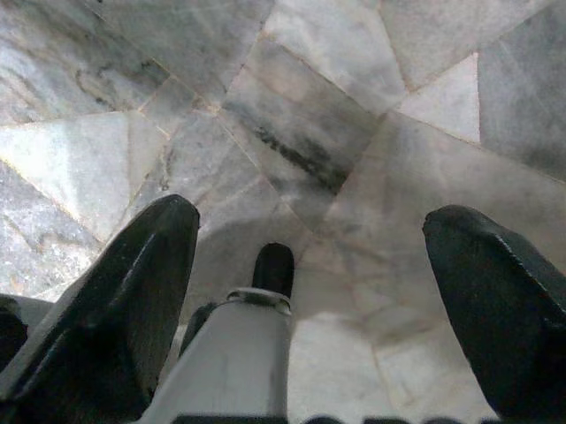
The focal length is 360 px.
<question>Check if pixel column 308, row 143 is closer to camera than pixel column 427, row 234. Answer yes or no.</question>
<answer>No</answer>
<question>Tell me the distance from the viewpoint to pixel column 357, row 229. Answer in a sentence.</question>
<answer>The estimated depth of pixel column 357, row 229 from the camera is 65.1 cm.</answer>
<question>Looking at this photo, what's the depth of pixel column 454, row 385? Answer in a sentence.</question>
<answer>Pixel column 454, row 385 is at a depth of 65.5 cm.</answer>
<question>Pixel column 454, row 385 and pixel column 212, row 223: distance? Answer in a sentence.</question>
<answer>Pixel column 454, row 385 and pixel column 212, row 223 sit about 52.9 cm from each other.</answer>
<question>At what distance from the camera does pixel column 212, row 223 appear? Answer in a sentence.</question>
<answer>From where the picture was taken, pixel column 212, row 223 is about 64.4 cm away.</answer>
